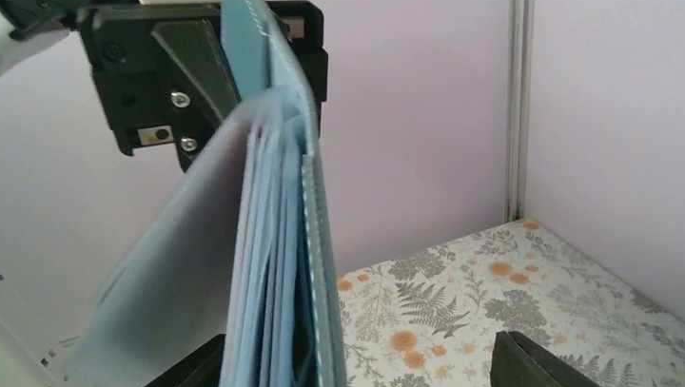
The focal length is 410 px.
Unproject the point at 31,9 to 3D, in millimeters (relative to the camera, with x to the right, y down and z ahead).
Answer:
(-167, -99, 233)

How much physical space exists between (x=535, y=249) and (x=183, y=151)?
2.381ft

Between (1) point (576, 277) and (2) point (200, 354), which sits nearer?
(2) point (200, 354)

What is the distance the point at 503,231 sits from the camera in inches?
32.30

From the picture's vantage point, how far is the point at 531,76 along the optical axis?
2.416ft

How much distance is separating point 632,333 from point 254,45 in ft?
2.165

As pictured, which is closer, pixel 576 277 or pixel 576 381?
pixel 576 381

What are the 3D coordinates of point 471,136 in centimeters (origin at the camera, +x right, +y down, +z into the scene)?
(25.1, -11.0, 78.4)

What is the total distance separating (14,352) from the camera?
36.8cm

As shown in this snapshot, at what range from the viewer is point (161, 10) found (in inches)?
6.38

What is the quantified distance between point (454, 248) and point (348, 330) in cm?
28.0

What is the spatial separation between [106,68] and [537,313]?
639mm

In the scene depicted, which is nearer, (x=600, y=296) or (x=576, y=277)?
(x=600, y=296)

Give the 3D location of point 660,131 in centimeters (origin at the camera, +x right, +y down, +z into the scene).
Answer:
(42.3, -8.3, 51.8)

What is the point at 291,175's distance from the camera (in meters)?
0.069

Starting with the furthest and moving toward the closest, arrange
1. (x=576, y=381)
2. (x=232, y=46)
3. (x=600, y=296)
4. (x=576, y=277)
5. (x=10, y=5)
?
(x=576, y=277) → (x=600, y=296) → (x=10, y=5) → (x=232, y=46) → (x=576, y=381)

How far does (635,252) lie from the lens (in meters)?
0.606

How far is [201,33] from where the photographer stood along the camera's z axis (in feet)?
0.518

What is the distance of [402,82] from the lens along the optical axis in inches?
27.81

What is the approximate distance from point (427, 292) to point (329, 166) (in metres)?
0.280

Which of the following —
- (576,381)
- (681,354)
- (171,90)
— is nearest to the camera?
(576,381)

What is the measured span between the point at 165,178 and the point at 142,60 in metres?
0.545

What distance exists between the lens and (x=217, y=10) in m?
0.169
